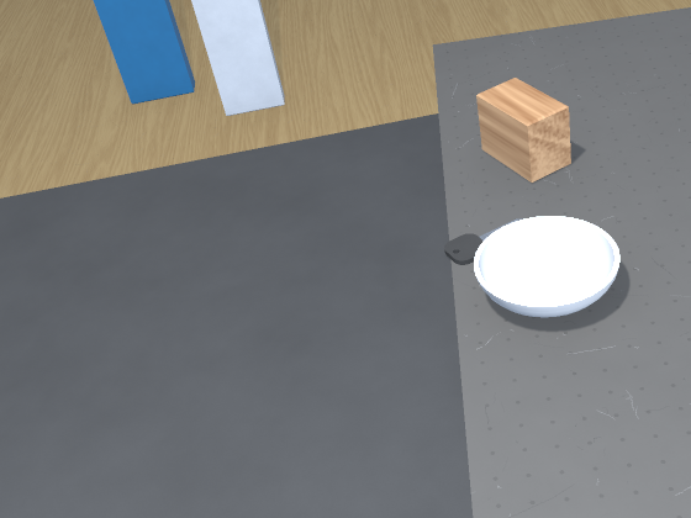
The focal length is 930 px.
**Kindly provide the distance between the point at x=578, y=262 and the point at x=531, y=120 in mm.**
107 mm.

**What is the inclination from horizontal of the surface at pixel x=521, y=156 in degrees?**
90°.

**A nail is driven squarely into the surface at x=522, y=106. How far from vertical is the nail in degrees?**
0°.

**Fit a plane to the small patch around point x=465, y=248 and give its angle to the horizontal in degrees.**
1°.

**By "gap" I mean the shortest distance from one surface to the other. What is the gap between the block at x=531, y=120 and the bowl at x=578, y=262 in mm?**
68 mm.

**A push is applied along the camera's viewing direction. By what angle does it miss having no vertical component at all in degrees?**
37°.

